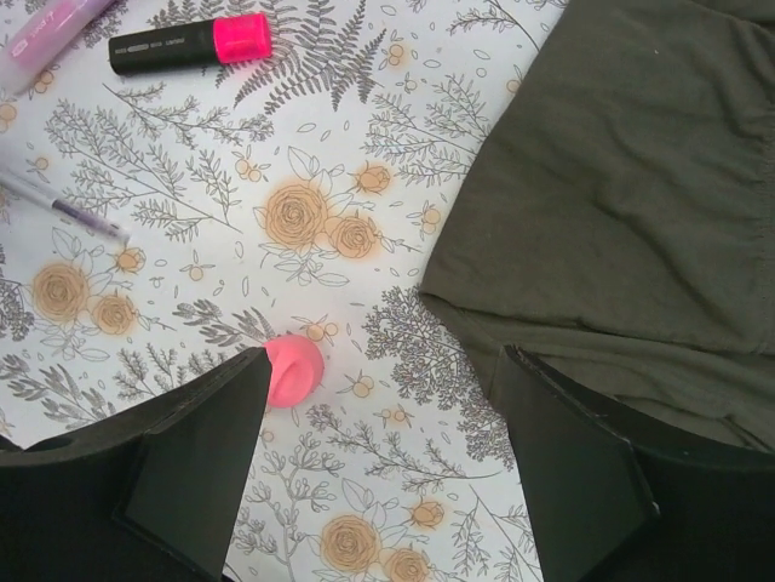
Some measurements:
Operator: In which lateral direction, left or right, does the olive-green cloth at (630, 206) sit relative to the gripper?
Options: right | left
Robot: right
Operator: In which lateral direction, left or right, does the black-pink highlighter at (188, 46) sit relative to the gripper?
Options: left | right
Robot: left
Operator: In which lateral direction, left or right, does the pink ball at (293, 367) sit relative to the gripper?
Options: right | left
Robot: left
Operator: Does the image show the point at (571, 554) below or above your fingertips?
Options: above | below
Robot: below
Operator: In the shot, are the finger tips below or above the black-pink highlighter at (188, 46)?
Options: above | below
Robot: below
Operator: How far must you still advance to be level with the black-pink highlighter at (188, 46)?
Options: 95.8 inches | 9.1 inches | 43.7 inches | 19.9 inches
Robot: 9.1 inches
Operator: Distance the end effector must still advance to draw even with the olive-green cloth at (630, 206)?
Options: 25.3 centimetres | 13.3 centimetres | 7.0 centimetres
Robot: 13.3 centimetres
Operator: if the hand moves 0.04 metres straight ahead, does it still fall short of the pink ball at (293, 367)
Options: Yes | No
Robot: Yes
